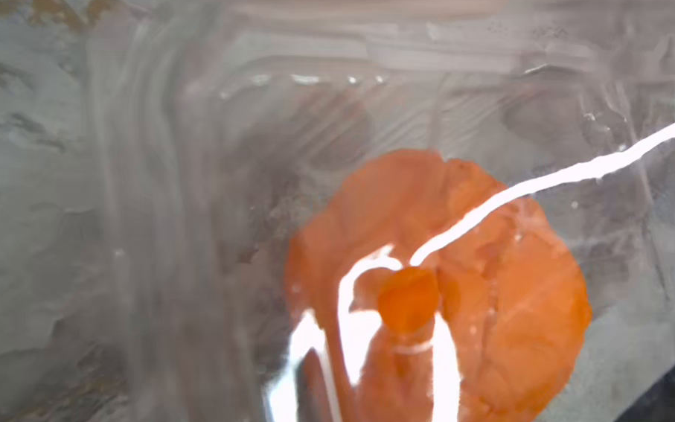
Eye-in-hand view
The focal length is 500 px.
how far away is the spot at (158, 11) from the camera in this shot
Answer in cm. Use a full sentence.
The distance from the camera to the spot at (158, 11) comes out to 14.3 centimeters.

how far away is the spot at (90, 261) from the camera in this shot
Answer in cm. Use a full sentence.
The distance from the camera to the spot at (90, 261) comes out to 12.6 centimeters.

how far away is the spot at (50, 225) from the camera in this shot
Answer in cm. Use a full sentence.
The distance from the camera to the spot at (50, 225) comes out to 12.4 centimeters.

how far away is the spot at (110, 54) from the camera in this shot
Answer in cm. Use a full sentence.
The distance from the camera to the spot at (110, 54) comes out to 13.6 centimeters.

how far away is the spot at (39, 153) from the camera in this shot
Answer in cm. Use a full sentence.
The distance from the camera to the spot at (39, 153) comes out to 12.6 centimeters.

how far away is the spot at (48, 184) from the camera in this shot
Answer in cm. Use a full sentence.
The distance from the camera to the spot at (48, 184) comes out to 12.6 centimeters.

camera to the spot at (16, 176) distance pls
Answer in cm. Use a full sentence.
The camera is separated from the spot at (16, 176) by 12.4 centimeters.

